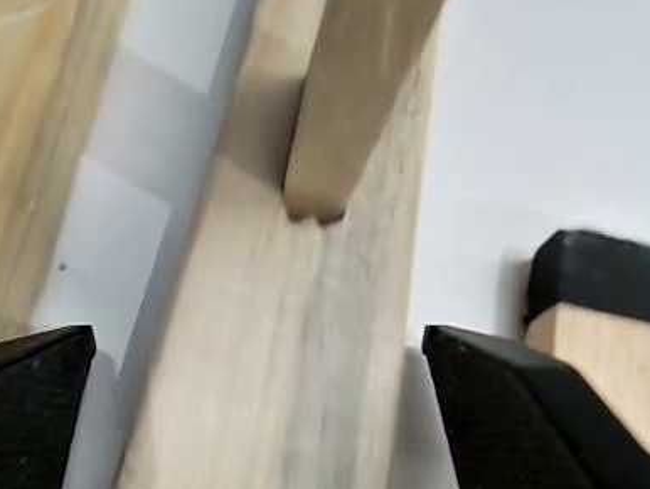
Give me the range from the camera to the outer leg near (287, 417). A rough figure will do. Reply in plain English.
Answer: The depth is 8 centimetres.
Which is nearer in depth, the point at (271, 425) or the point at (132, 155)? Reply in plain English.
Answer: The point at (271, 425) is nearer.
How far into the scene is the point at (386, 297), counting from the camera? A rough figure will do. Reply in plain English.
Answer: Roughly 9 centimetres from the viewpoint.
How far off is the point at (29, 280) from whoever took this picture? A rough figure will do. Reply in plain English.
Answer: Around 9 centimetres.
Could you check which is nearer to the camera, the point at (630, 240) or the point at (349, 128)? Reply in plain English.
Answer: The closer one is the point at (349, 128).
